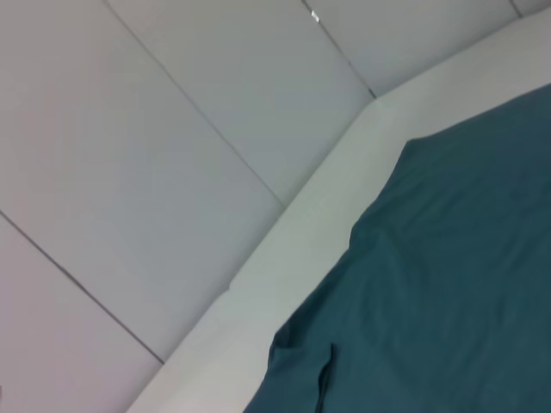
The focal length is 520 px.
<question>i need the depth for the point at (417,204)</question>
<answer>644 mm.</answer>
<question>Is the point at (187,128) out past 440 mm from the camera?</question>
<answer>Yes.</answer>
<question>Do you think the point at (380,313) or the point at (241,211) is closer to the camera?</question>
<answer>The point at (380,313).</answer>
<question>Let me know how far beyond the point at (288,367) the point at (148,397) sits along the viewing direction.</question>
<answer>258 mm.</answer>
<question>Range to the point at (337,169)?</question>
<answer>1007 mm.</answer>
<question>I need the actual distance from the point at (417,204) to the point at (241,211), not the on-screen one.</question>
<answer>441 mm.</answer>
